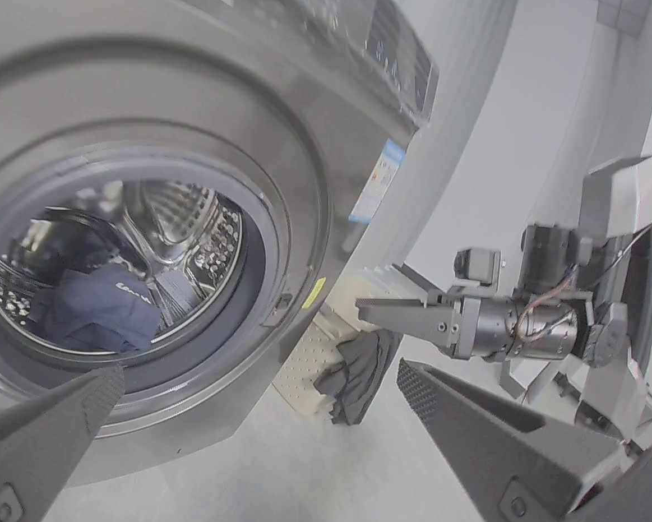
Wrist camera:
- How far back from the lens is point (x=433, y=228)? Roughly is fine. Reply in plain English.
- Point (x=433, y=228) sits about 2506 millimetres away.
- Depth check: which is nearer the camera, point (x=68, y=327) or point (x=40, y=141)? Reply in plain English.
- Pretty sure it's point (x=40, y=141).
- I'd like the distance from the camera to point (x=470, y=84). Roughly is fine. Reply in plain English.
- Point (x=470, y=84) sits about 1767 millimetres away.
